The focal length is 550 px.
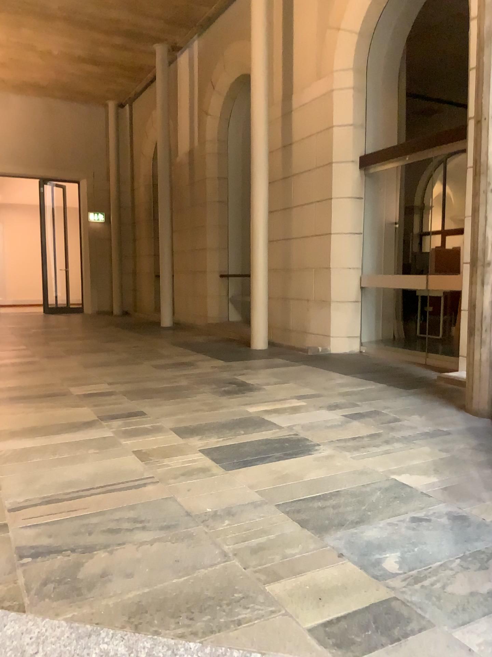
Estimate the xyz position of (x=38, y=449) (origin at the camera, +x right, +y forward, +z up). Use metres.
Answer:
(-1.03, 2.73, -0.64)

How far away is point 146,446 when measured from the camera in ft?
9.15

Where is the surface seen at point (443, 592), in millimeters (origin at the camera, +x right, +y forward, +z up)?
(546, 1505, -746)

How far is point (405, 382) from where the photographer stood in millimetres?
4305

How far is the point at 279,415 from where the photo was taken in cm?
341

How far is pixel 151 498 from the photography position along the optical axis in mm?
2152

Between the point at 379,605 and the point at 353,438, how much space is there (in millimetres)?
1494

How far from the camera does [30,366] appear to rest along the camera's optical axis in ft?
16.1

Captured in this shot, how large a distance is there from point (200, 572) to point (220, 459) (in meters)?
1.00

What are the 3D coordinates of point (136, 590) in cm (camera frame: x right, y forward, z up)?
(-30, 153, -75)

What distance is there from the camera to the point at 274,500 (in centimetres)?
213

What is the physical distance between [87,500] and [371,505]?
1094 mm

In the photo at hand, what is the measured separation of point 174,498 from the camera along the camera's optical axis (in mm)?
2158

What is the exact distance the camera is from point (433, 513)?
6.59 feet

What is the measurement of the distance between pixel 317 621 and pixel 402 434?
1.75 meters

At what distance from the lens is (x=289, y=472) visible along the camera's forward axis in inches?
96.0

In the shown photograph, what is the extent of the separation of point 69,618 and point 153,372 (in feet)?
11.1
